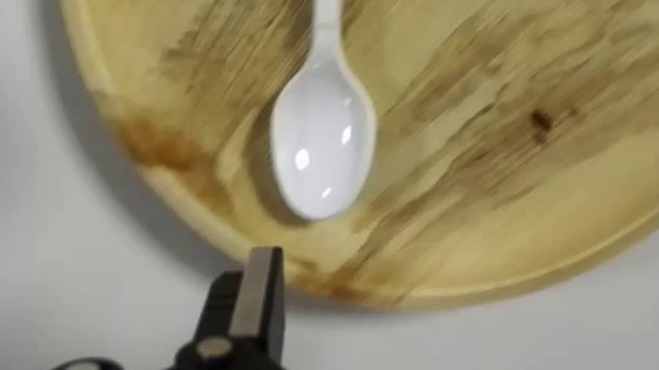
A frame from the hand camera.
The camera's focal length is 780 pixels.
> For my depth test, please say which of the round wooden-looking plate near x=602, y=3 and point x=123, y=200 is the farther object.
Point x=123, y=200 is further.
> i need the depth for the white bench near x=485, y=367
It's 37.1 centimetres away.
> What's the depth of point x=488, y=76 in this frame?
It's about 29.1 centimetres away.
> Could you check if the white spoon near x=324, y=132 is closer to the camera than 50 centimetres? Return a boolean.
true
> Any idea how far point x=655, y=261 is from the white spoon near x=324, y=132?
17.5 centimetres or so.
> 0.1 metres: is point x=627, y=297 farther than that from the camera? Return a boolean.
true
